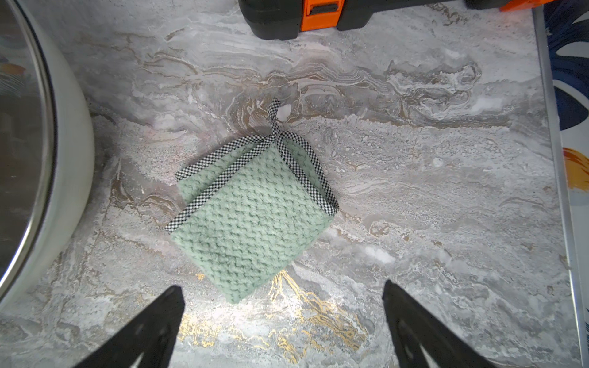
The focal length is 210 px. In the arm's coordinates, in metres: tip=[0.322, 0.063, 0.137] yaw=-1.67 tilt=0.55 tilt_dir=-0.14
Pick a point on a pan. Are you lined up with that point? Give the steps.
Pan: at (72, 143)
Going straight down, the gripper lands at: (283, 246)
Error right in the image ≈ -0.169 m
Error up in the image ≈ 0.082 m
Image right, in the arm's axes = (cos(yaw), sin(yaw)) = (cos(-1.67), sin(-1.67)) = (-0.099, -0.995)
Image up, in the arm's axes = (-sin(yaw), cos(yaw)) = (0.995, -0.099)
Move = error right × image right + error up × image up = -0.169 × (-0.099, -0.995) + 0.082 × (0.995, -0.099) = (0.098, 0.160) m
New position = tip + move = (0.322, 0.063) + (0.098, 0.160) = (0.420, 0.223) m
Length of the move = √(0.098² + 0.160²) = 0.188 m
Lined up (within 0.02 m)? 0.188 ≥ 0.02, so no
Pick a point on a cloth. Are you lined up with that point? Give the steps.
Cloth: at (251, 216)
Going straight down, the gripper lands at: (283, 246)
Error right in the image ≈ -0.033 m
Error up in the image ≈ 0.026 m
Image right, in the arm's axes = (cos(yaw), sin(yaw)) = (cos(-1.67), sin(-1.67)) = (-0.099, -0.995)
Image up, in the arm's axes = (-sin(yaw), cos(yaw)) = (0.995, -0.099)
Move = error right × image right + error up × image up = -0.033 × (-0.099, -0.995) + 0.026 × (0.995, -0.099) = (0.029, 0.030) m
New position = tip + move = (0.322, 0.063) + (0.029, 0.030) = (0.351, 0.093) m
Length of the move = √(0.029² + 0.030²) = 0.042 m
Lined up (within 0.02 m)? 0.042 ≥ 0.02, so no
